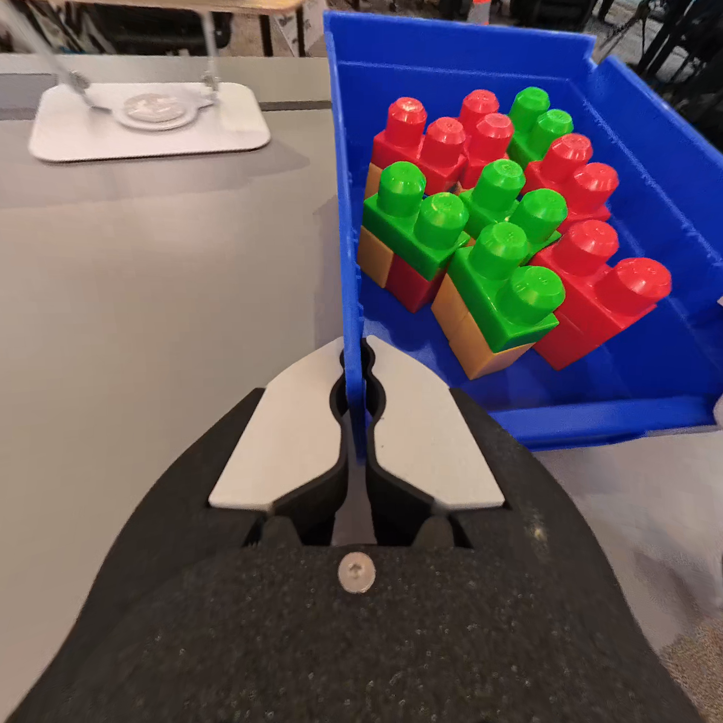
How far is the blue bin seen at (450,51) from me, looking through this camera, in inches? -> Around 9.2 inches.
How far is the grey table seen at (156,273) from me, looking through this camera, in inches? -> Around 9.2 inches.
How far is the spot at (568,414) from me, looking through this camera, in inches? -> Around 5.5 inches.
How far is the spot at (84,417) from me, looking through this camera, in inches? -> Around 6.9 inches.
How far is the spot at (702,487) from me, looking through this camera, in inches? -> Around 7.6 inches.
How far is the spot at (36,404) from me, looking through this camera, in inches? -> Around 6.9 inches.
